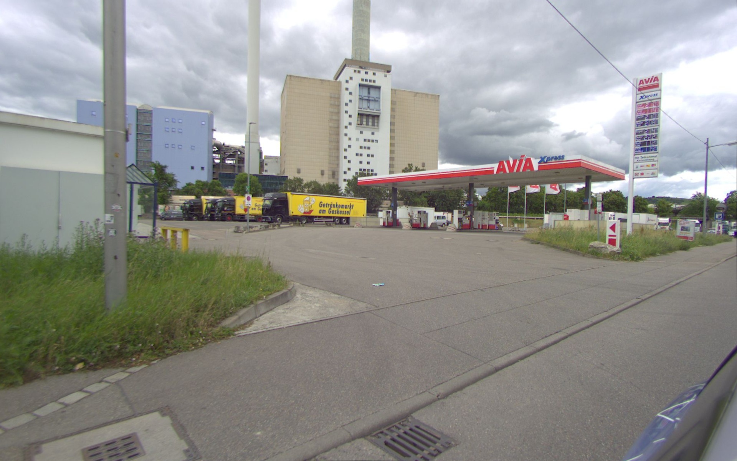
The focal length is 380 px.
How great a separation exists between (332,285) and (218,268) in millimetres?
2334

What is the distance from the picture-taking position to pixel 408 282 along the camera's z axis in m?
8.24

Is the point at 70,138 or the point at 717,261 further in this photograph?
the point at 717,261

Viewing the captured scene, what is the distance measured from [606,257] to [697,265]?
2762 millimetres

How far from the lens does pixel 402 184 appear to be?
43.9m

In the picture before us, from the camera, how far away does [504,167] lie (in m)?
29.9

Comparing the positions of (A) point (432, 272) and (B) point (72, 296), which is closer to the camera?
(B) point (72, 296)

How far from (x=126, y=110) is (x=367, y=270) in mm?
7002

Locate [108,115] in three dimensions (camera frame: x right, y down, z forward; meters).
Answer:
(-2.69, -1.12, 4.02)

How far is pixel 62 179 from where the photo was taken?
802cm

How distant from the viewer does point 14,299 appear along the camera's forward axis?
383 cm

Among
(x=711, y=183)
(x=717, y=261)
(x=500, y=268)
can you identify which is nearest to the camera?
(x=500, y=268)

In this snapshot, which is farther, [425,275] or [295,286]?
[425,275]

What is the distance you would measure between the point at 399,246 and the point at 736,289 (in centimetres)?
1193

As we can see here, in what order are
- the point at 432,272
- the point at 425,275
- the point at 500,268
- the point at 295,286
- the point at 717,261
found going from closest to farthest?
the point at 295,286
the point at 425,275
the point at 432,272
the point at 500,268
the point at 717,261

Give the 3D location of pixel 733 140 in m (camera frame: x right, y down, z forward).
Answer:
(28.36, -6.35, 29.20)

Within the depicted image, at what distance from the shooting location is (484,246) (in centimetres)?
1830

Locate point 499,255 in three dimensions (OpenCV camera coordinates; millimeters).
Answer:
(5324, 1111, 14879)

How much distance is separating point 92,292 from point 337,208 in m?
50.8

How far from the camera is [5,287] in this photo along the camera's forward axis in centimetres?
432

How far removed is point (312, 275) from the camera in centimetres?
898

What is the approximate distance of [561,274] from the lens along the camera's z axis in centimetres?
1016

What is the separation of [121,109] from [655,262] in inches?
657
